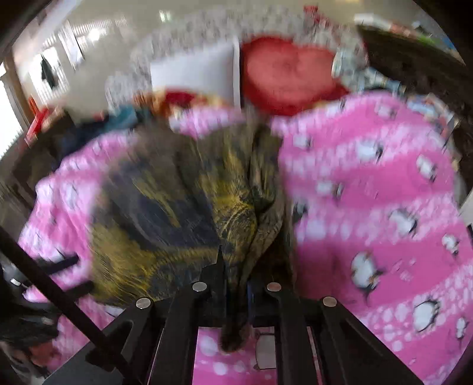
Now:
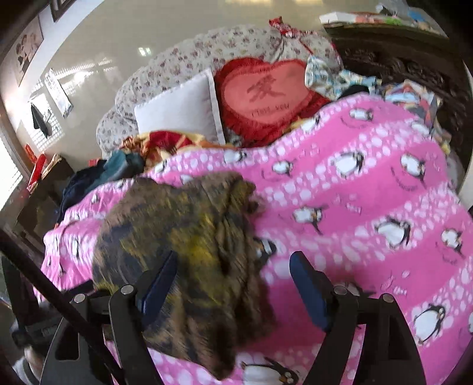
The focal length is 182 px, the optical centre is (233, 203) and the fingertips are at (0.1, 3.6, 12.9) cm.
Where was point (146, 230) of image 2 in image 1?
[169, 171]
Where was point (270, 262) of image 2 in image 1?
[302, 219]
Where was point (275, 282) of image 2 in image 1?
[304, 240]
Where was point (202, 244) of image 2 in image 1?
[232, 188]
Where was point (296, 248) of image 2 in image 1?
[315, 214]
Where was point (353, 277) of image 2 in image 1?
[371, 252]
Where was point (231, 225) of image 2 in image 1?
[268, 163]
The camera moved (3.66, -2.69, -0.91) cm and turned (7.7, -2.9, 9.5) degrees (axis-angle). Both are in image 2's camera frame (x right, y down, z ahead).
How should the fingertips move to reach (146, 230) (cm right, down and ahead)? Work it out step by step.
In image 1: (169, 171)
Lens distortion: too large to triangulate
Depth ≈ 16.7 cm
Right of the camera ≈ -8.8 cm
Down from the camera ≈ 2.7 cm
From the fingertips = (right, down, depth) − fingertips = (-8.8, 2.7, 16.7) − (0.1, 3.6, 12.9) = (-8.9, -0.9, 3.8) cm
Between the fingers? no
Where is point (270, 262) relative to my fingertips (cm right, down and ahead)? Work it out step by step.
In image 1: (302, 219)
Lens distortion: small
Without the rotation = (302, 219) rotated by (-7.7, 2.9, -9.5) degrees = (318, 232)
Disparity in x = 318 − 270 = 48 px
Pixels from centre = 318 − 233 = 85 px
Depth = (focal length × move right − pixels from centre × move ahead) ÷ disparity = (182 × 3.66 − 85 × (-0.91)) ÷ 48 = (666.12 − (-77.35)) ÷ 48 = 743.47 ÷ 48 = 15.5 cm
Right of the camera ≈ 3.3 cm
Down from the camera ≈ 5.3 cm
From the fingertips = (right, down, depth) − fingertips = (3.3, 5.3, 15.5) − (0.1, 3.6, 12.9) = (3.2, 1.7, 2.6) cm
Between the fingers? no
